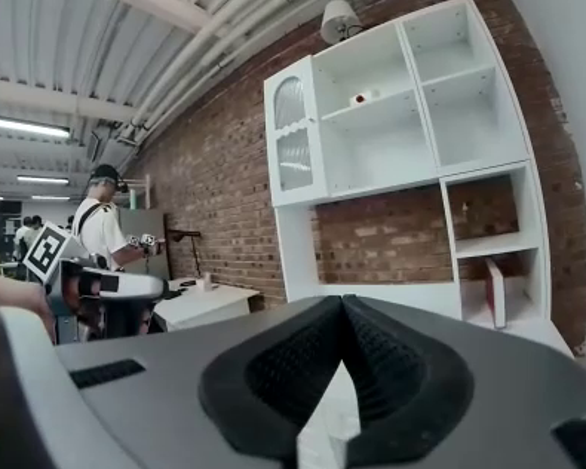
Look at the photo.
[request] depth from camera for the point at (242, 3)
Report lengths in millimetres.
[reply] 953
[request] Where along the depth axis is the point at (349, 97), counting from the camera in millimetres?
[reply] 945
[request] What distance separates the point at (281, 264) from the camera in millimetres?
[reply] 1504
[request] From where this photo was taken, how far away is the point at (479, 193) in millimetres?
[reply] 719
